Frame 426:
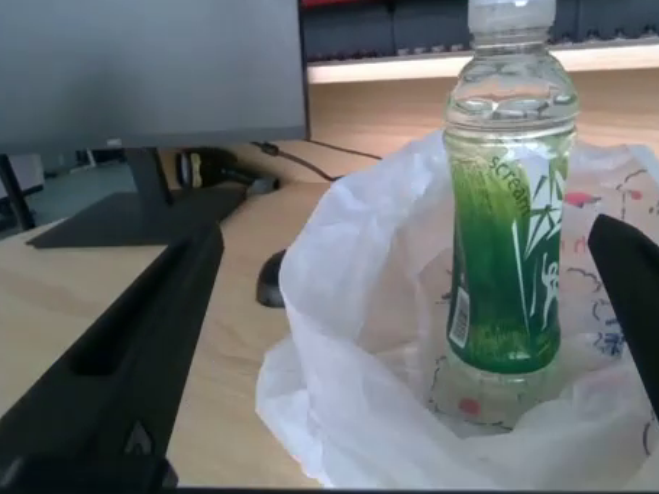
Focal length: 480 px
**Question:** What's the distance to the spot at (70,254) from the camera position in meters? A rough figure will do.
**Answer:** 0.63 m

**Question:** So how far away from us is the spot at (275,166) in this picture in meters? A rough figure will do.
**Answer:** 0.76 m

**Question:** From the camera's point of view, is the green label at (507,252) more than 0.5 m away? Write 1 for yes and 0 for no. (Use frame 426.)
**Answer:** 0

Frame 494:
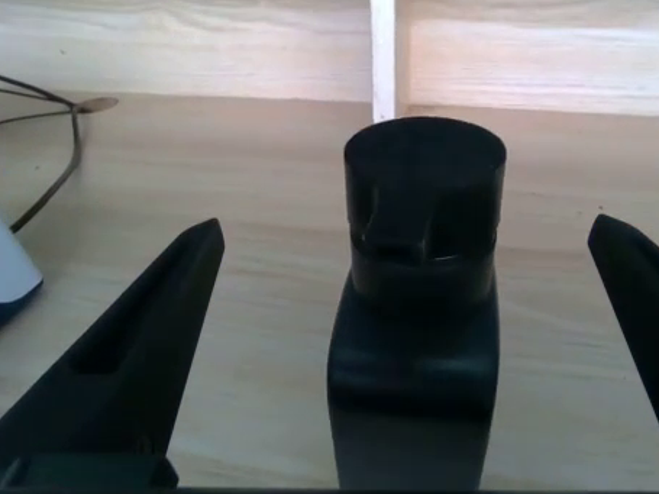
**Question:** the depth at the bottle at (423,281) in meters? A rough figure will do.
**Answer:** 0.08 m

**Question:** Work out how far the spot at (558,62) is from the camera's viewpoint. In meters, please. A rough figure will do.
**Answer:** 0.41 m

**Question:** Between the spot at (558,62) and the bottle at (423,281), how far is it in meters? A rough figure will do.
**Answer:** 0.41 m

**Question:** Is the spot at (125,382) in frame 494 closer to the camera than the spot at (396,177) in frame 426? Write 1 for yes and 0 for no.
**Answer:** 1

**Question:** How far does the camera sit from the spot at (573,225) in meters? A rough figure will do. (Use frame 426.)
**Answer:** 0.35 m

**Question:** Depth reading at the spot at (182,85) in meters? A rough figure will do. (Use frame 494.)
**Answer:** 0.54 m

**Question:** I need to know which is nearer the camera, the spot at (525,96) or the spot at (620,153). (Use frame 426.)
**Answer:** The spot at (525,96)

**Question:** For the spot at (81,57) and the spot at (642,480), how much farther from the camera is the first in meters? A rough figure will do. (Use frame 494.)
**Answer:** 0.40 m

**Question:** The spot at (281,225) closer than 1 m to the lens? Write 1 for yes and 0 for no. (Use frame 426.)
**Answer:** 1

